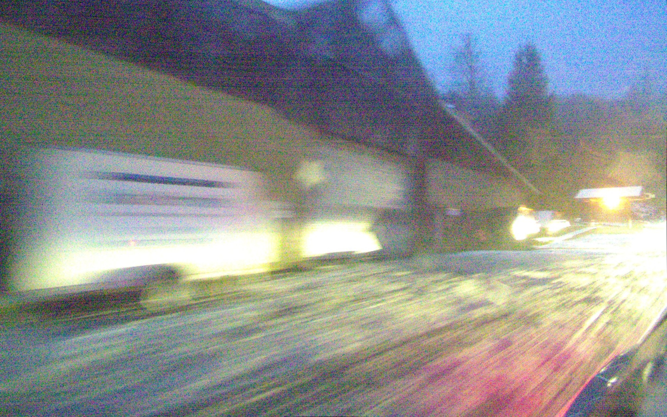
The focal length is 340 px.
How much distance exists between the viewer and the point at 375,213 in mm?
13173

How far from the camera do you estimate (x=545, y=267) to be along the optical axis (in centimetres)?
906

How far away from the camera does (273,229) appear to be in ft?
30.5

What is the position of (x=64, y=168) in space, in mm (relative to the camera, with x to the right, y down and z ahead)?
(-3508, -465, 4575)

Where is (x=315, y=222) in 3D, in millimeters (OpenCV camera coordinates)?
(-418, 552, 11088)

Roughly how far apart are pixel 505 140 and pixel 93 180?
3276 cm

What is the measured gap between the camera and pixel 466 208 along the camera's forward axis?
17404 millimetres

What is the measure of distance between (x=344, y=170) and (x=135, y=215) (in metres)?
7.80

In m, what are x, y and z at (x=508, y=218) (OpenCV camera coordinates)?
(8.36, 0.63, 16.06)

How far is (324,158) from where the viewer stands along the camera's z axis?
11.4m

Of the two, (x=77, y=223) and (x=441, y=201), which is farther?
(x=441, y=201)

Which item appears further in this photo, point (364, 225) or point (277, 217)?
point (364, 225)

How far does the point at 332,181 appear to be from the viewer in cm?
1167

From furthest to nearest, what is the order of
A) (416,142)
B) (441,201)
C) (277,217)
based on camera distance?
(441,201) > (416,142) > (277,217)

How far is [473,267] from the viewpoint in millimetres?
9252

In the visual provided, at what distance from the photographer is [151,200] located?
528cm

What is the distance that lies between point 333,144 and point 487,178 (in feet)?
37.2

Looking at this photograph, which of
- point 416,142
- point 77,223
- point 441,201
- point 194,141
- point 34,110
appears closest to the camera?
point 77,223

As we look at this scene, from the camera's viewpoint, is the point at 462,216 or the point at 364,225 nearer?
the point at 364,225

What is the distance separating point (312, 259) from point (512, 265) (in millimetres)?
5944

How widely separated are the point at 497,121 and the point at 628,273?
82.9ft

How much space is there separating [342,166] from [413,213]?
475 cm

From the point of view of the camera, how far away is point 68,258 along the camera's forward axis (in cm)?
457
